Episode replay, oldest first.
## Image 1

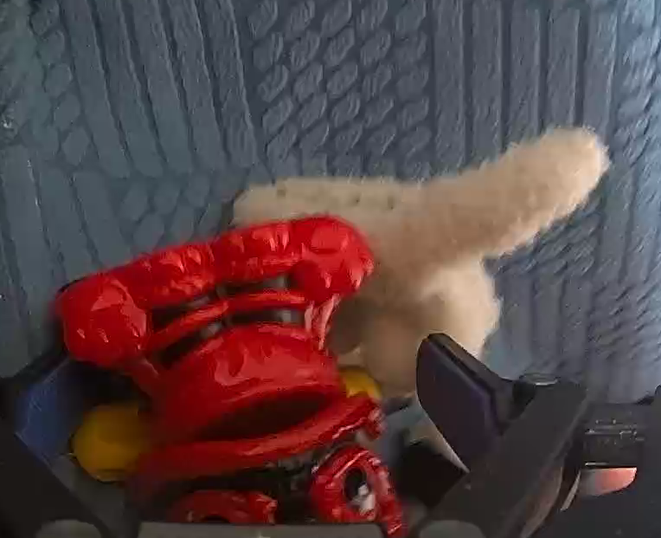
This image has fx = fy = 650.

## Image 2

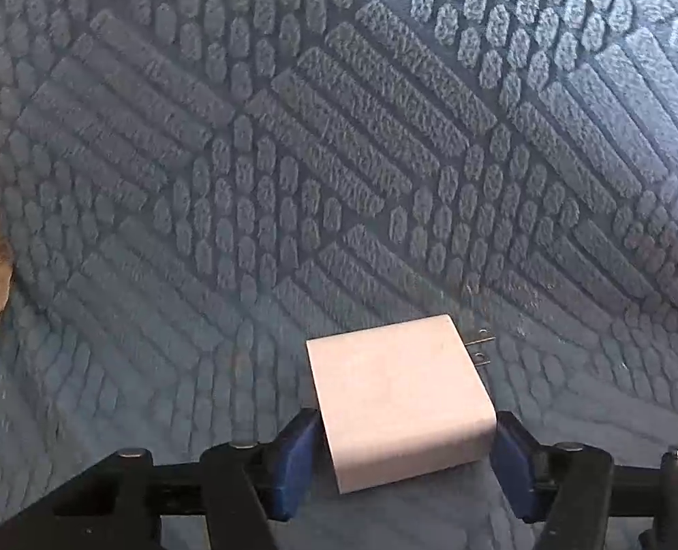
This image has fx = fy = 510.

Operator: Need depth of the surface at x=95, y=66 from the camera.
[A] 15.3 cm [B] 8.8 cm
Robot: [A] 15.3 cm
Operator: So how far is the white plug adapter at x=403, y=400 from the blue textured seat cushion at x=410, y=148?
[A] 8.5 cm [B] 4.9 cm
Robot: [A] 8.5 cm
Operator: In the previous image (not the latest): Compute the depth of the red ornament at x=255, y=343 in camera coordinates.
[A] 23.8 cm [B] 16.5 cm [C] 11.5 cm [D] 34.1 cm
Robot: [C] 11.5 cm
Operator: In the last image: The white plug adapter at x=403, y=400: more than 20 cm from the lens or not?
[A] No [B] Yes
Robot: [A] No
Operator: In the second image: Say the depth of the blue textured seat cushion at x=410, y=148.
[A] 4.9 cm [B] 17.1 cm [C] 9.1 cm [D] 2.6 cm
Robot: [B] 17.1 cm
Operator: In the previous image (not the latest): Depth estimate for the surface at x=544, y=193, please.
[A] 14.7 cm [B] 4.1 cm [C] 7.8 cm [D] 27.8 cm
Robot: [A] 14.7 cm
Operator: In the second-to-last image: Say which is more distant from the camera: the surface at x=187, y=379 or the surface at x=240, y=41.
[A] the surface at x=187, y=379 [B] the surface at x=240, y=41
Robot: [B] the surface at x=240, y=41
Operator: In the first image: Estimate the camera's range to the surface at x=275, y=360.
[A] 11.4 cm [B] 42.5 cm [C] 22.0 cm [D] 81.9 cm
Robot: [A] 11.4 cm
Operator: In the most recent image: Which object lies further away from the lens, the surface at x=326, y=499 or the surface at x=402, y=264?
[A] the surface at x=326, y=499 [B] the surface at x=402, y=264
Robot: [B] the surface at x=402, y=264
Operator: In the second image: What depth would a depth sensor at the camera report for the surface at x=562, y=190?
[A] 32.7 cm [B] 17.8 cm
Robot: [B] 17.8 cm
